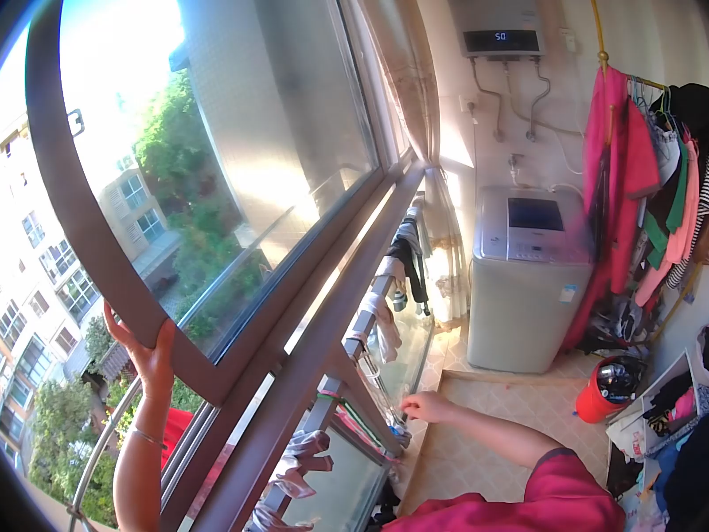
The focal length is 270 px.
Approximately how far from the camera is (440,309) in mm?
1417

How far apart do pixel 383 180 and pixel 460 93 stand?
57.8 cm

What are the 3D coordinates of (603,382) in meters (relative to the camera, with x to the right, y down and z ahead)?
(1.165, 0.574, 0.786)

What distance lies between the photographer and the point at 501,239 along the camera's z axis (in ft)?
2.837

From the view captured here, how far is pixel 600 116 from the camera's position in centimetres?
50.5

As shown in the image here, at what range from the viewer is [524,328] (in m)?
0.995

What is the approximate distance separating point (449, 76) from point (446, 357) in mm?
1463

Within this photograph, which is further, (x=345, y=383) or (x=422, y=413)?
(x=345, y=383)

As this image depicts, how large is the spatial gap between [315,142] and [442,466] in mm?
1797

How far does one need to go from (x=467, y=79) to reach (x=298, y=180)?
3.300ft

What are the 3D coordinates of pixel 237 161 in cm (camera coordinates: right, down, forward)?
(-73.6, -64.0, 149.0)

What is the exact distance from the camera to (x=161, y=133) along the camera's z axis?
8.167 metres

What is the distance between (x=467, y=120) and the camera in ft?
3.266

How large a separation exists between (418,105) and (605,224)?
30.61 inches

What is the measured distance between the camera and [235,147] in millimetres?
1420

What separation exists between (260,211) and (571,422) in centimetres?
225.2

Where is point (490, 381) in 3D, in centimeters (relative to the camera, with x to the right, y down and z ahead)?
(75.2, 65.5, 129.4)

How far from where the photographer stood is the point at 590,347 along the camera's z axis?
101.4cm

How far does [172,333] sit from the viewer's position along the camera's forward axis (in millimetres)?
279
